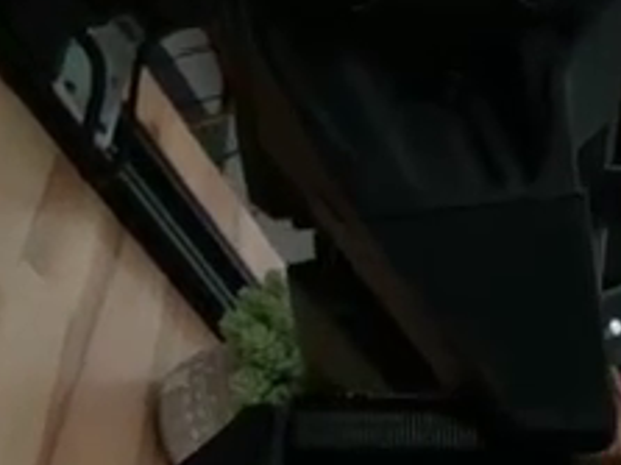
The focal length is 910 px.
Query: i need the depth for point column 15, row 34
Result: 51.0cm
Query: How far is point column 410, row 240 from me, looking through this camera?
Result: 11.4cm
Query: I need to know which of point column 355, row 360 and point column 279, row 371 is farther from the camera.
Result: point column 279, row 371
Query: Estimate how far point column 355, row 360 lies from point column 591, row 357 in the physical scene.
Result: 4.8cm
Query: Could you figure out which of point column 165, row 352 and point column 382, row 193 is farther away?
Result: point column 165, row 352
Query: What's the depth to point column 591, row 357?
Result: 10.1cm
